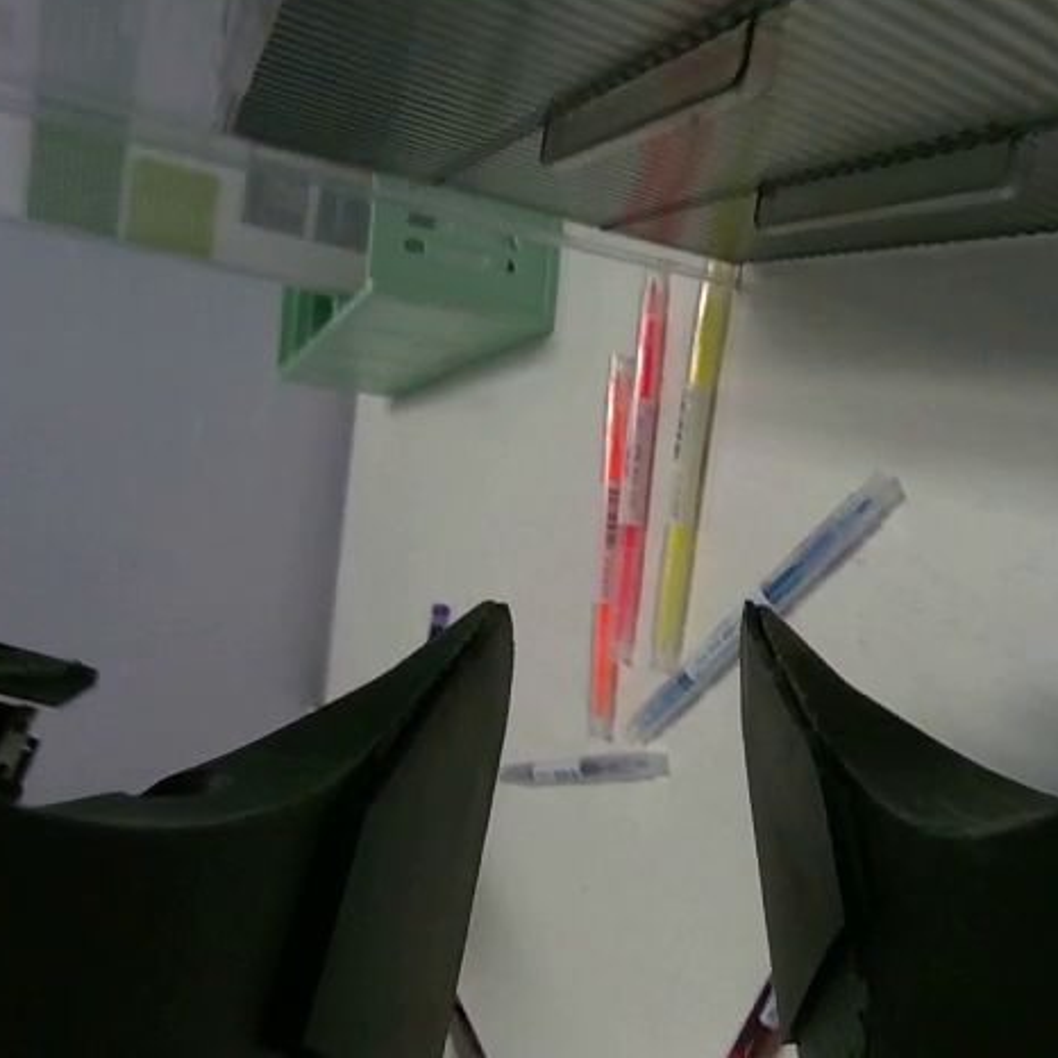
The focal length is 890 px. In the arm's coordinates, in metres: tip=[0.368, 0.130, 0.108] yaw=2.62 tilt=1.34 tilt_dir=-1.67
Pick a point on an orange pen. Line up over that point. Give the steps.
Orange pen: at (620, 371)
Where the gripper would land: (1004, 649)
Offset right in the picture ~ -0.176 m
Offset up in the picture ~ 0.124 m
Picture right, in the arm's axes = (cos(yaw), sin(yaw)) = (cos(2.62), sin(2.62)) = (-0.867, 0.498)
Picture up, in the arm's axes = (-sin(yaw), cos(yaw)) = (-0.498, -0.867)
Move = offset right * picture right + offset up * picture up = -0.176 * (-0.867, 0.498) + 0.124 * (-0.498, -0.867) = (0.091, -0.195) m
Target = tip + move = (0.368, 0.130) + (0.091, -0.195) = (0.459, -0.065) m
Distance to move = sqrt(0.091**2 + (-0.195)**2) = 0.215 m
Already lined up (within 0.02 m)? 0.215 >= 0.02, so no
